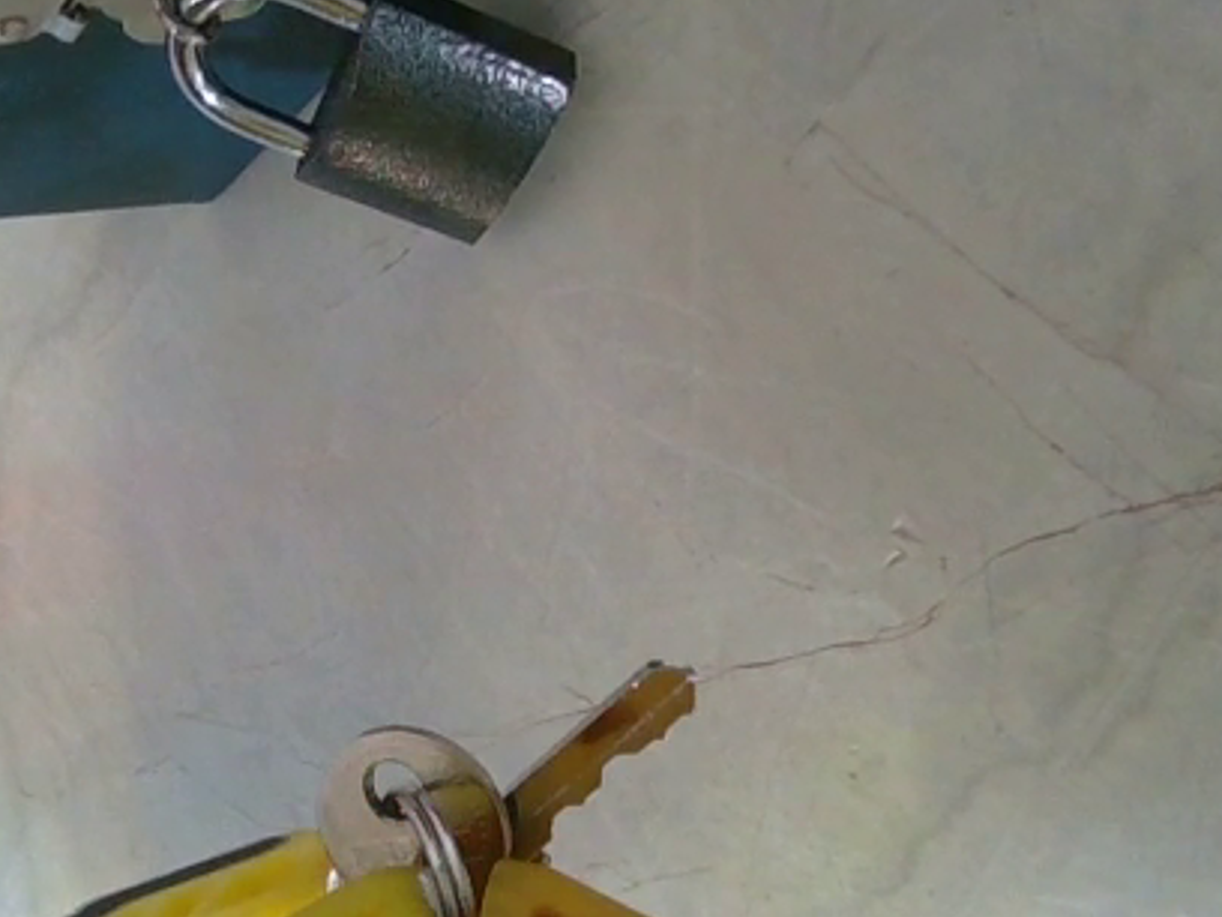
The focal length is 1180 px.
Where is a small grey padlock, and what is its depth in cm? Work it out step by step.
Location: (441, 109)
Opposite edges: (178, 18), (538, 149)
Span in the image = sqrt((538 - 178)^2 + (149 - 18)^2) = 383 px
Real span: about 4.9 cm
Distance = focal length * real span / span in the image = 1180 * 4.9 / 383 = 15.1 cm
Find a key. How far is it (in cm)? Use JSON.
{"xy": [582, 762], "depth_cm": 10.4}
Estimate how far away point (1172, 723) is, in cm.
12.0
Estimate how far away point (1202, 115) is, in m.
0.106
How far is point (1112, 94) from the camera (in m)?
0.112
